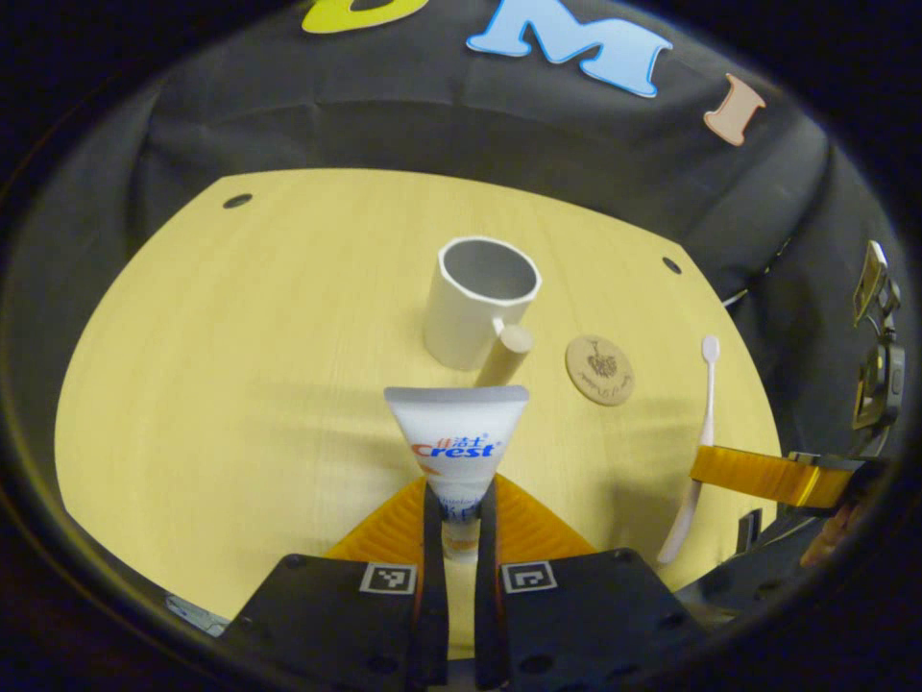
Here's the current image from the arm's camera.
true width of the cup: 74 mm
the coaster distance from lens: 321 mm
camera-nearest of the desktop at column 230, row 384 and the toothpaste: the toothpaste
